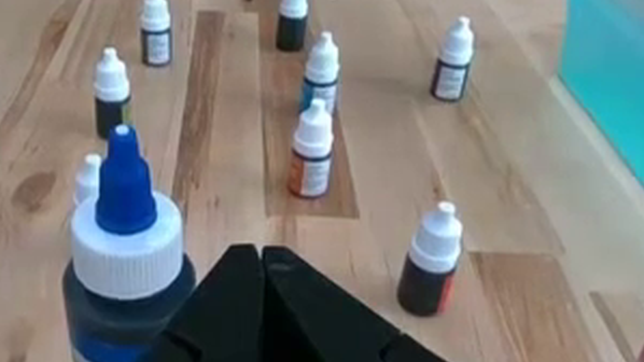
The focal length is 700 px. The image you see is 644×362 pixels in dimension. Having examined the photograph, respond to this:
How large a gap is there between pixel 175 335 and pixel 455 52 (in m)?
0.368

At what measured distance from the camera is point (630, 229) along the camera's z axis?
35.2 cm

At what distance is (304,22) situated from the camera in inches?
18.12

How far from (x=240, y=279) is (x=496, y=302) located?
22.8 cm

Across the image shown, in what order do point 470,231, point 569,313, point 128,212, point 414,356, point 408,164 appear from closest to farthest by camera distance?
point 414,356, point 128,212, point 569,313, point 470,231, point 408,164

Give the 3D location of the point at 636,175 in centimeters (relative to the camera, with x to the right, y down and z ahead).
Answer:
(15.7, -0.3, 39.0)

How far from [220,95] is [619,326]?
232 millimetres

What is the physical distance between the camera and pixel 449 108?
0.427m

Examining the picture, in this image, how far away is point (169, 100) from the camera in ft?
1.308

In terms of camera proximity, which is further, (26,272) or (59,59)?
(59,59)

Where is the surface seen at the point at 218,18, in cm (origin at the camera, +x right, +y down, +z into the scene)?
(-7.5, -11.8, 49.8)

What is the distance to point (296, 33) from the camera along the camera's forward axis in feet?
1.508

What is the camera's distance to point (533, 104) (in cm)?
44.2

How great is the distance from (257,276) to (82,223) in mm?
88

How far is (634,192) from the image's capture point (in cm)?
37.7

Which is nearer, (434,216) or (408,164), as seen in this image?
(434,216)

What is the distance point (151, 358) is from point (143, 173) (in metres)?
0.101

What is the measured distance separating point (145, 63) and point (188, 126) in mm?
78

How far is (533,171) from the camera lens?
1.258ft

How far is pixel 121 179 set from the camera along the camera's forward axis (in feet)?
0.522

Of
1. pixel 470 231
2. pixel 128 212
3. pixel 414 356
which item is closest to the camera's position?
pixel 414 356

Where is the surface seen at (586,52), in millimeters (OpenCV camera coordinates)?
(151, -75, 436)

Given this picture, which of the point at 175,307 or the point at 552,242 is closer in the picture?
the point at 175,307
